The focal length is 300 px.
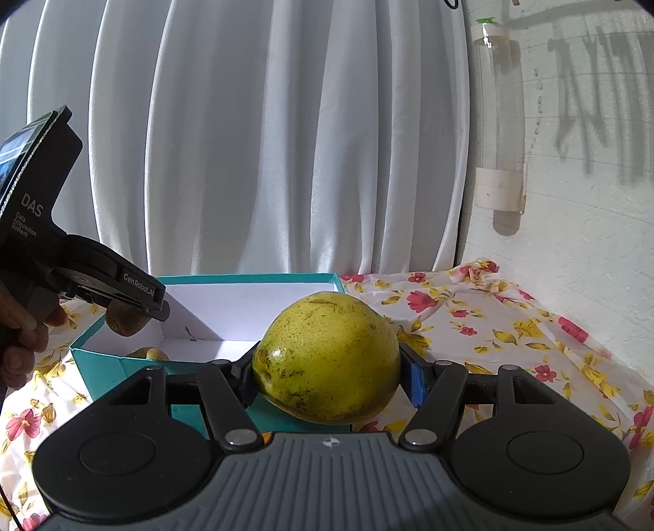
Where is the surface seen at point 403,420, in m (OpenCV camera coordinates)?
(0.077, 0.154, 0.290)

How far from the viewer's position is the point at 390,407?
1.018 ft

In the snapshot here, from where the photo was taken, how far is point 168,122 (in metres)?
0.451

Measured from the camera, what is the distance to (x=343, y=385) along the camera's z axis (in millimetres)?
94

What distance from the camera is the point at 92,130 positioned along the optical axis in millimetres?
391

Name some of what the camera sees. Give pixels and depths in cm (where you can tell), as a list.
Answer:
- white wall (572, 244): 41.0 cm
- yellow-green pear (327, 355): 9.4 cm
- kiwi (122, 322): 19.9 cm
- orange fruit (266, 438)
- clear tube (498, 122)

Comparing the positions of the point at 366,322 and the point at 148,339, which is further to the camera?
the point at 148,339

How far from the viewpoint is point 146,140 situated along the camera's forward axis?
44.5 cm

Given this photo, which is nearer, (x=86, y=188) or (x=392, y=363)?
(x=392, y=363)

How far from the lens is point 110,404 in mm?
59

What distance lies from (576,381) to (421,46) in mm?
717

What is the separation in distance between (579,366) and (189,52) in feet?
2.785

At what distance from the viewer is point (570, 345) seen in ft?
1.223

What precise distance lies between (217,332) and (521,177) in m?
0.623

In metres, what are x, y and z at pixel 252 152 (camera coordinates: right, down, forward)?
(-0.151, -0.238, 0.546)

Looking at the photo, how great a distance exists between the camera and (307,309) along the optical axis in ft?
0.346

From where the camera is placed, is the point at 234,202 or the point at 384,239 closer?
the point at 234,202

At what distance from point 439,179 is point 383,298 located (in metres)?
0.314
